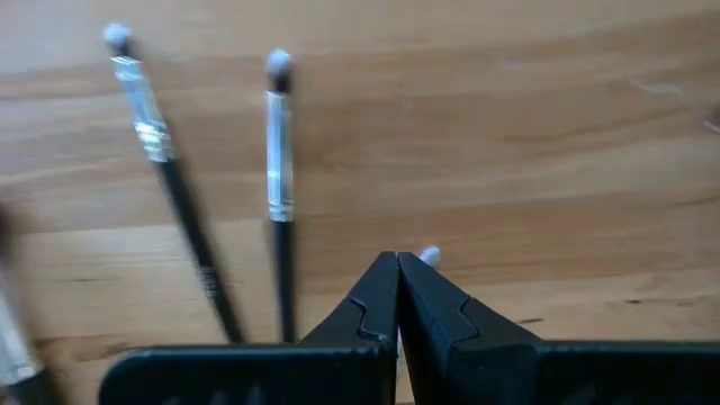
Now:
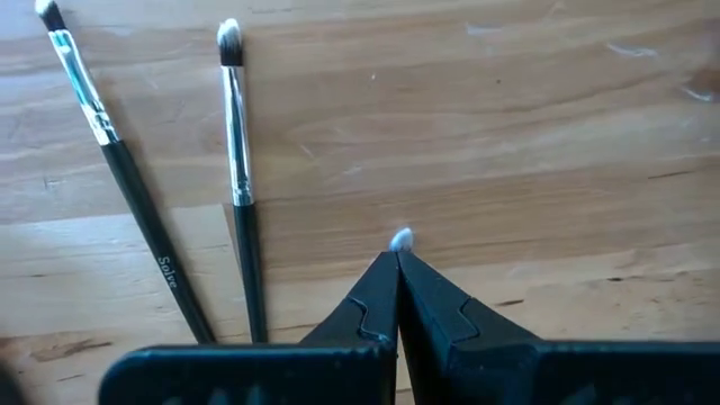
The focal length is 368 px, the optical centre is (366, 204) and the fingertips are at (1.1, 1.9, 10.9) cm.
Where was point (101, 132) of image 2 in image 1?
[155, 150]
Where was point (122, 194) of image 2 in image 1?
[169, 207]
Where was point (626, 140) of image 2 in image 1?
[646, 169]
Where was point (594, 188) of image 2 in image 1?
[614, 213]
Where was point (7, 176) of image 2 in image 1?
[64, 187]
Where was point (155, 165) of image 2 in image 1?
[203, 182]
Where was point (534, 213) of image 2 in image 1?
[556, 235]
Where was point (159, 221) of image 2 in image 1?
[201, 233]
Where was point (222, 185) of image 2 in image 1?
[263, 201]
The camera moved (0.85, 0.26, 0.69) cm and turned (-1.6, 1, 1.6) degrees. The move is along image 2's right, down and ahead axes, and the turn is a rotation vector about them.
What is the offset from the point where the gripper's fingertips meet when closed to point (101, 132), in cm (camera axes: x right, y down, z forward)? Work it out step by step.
Same point in image 1: (155, 150)
Lens distortion: small
Without the rotation = (155, 150) rotated by (1.6, -1, -1.6) degrees = (144, 145)
Parallax in x = 144 - 101 = 43 px
Pixels from centre = 144 - 366 = -222 px
Depth = (focal length · move right - pixels from centre · move ahead) / parallax = (368 · 0.85 - (-222) · 0.69) / 43 = (312.8 - (-153.18)) / 43 = 465.98 / 43 = 10.8 cm
Right of the camera = (x - centre x) · depth / focal length = (101 - 366) · 10.8 / 368 = -7.8 cm
Down from the camera = (y - centre y) · depth / focal length = (132 - 204) · 10.8 / 368 = -2.1 cm
Offset = (right, down, depth) - fingertips = (-7.8, -2.1, 10.8) - (1.1, 1.9, 10.9) = (-8.9, -4.0, -0.1) cm
Between the fingers? no
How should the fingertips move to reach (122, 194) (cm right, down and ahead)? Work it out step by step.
Same point in image 1: (169, 207)
Lens distortion: small
Without the rotation = (169, 207) rotated by (1.6, -1, -1.6) degrees = (161, 202)
Parallax in x = 161 - 122 = 39 px
Pixels from centre = 161 - 366 = -205 px
Depth = (focal length · move right - pixels from centre · move ahead) / parallax = (368 · 0.85 - (-205) · 0.69) / 39 = (312.8 - (-141.45)) / 39 = 454.25 / 39 = 11.6 cm
Right of the camera = (x - centre x) · depth / focal length = (122 - 366) · 11.6 / 368 = -7.7 cm
Down from the camera = (y - centre y) · depth / focal length = (194 - 204) · 11.6 / 368 = -0.3 cm
Offset = (right, down, depth) - fingertips = (-7.7, -0.3, 11.6) - (1.1, 1.9, 10.9) = (-8.8, -2.2, 0.7) cm
Between the fingers? no
